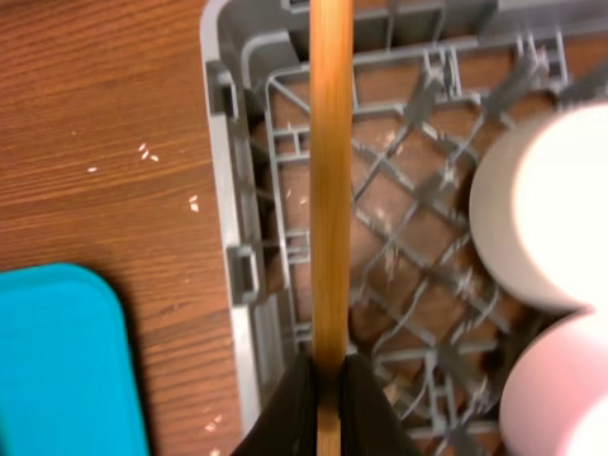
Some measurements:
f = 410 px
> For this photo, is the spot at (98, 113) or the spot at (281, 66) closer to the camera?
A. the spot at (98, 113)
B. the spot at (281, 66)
B
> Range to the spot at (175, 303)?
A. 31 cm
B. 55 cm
A
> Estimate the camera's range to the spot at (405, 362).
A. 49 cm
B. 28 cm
B
